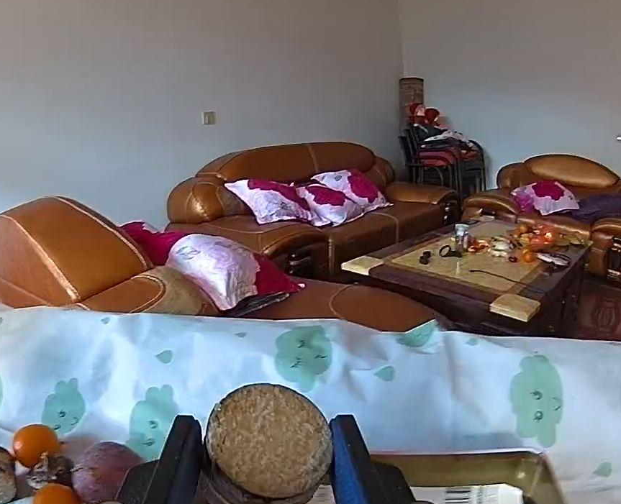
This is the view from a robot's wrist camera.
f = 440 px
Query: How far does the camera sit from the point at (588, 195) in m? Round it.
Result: 3.1
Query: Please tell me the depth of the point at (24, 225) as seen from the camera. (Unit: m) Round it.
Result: 1.2
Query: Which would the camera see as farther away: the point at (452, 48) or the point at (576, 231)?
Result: point at (452, 48)
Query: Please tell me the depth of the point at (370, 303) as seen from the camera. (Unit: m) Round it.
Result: 1.5
